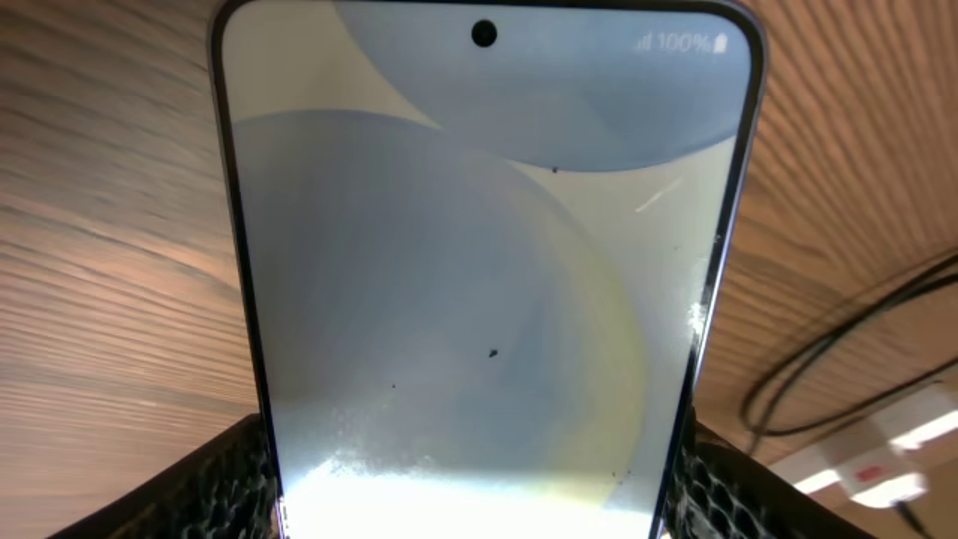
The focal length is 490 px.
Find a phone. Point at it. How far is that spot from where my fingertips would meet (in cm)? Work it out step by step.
Where the fingertips would meet: pixel (475, 442), depth ~ 9.5 cm
Phone: pixel (487, 148), depth ~ 7.1 cm
Forward = object depth - fingertip depth = 7.1 - 9.5 = -2.4 cm
Right of the fingertips ~ 0.2 cm
Down from the fingertips ~ -5.1 cm
Total distance = sqrt(forward**2 + right**2 + down**2) = sqrt((-2.4)**2 + 0.2**2 + (-5.1)**2) = 5.6 cm
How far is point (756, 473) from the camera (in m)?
0.069
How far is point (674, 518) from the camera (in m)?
0.091
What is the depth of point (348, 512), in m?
0.094
